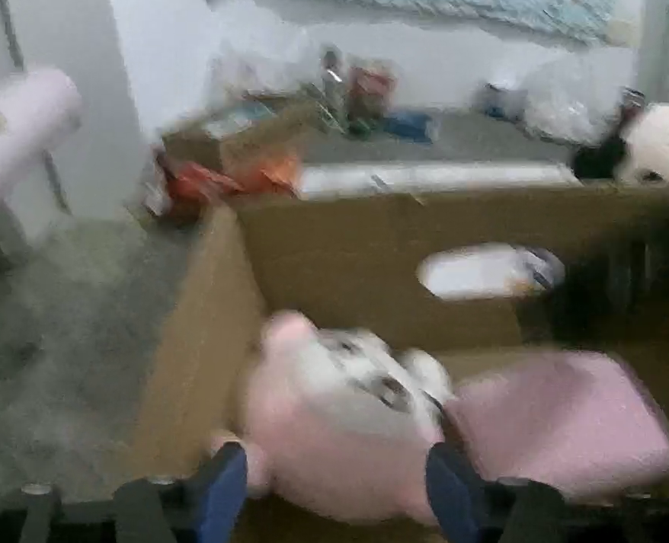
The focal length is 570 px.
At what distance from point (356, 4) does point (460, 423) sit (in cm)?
150.2

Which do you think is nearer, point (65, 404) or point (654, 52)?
point (65, 404)

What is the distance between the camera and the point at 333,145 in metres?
1.50

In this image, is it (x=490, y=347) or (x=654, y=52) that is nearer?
(x=490, y=347)

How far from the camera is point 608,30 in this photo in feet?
4.75

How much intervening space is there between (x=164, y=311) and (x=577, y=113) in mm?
1229

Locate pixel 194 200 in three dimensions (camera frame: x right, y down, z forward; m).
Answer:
(-0.298, -0.154, 1.184)

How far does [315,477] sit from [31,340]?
956 millimetres

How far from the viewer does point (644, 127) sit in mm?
367

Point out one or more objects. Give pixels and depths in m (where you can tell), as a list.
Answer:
- folded pink cloth (562, 428)
- open cardboard box (372, 253): 0.282 m

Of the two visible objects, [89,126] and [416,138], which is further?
[416,138]

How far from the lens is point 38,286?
3.666 feet

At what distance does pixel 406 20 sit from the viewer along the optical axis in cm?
151.9

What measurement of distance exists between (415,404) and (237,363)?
8.1 centimetres

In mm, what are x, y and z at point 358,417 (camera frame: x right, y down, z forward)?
(10, 59, 223)

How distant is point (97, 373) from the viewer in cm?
90.2

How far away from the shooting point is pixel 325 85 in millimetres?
1592

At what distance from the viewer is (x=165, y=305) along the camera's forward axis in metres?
1.03
